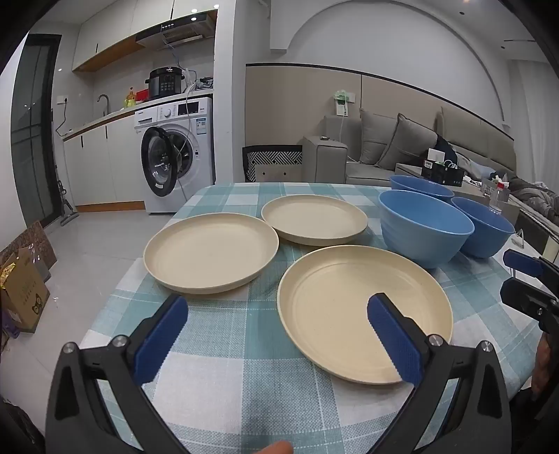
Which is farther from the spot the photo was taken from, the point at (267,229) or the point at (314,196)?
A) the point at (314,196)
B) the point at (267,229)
A)
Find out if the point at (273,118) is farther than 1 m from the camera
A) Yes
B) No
A)
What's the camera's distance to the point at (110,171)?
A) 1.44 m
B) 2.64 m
A)
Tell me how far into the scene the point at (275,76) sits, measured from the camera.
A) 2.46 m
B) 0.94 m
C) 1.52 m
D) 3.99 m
C)
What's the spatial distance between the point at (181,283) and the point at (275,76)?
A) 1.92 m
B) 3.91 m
A)
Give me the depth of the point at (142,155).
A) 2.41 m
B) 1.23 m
B)
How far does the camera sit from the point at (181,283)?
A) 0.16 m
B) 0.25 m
B)
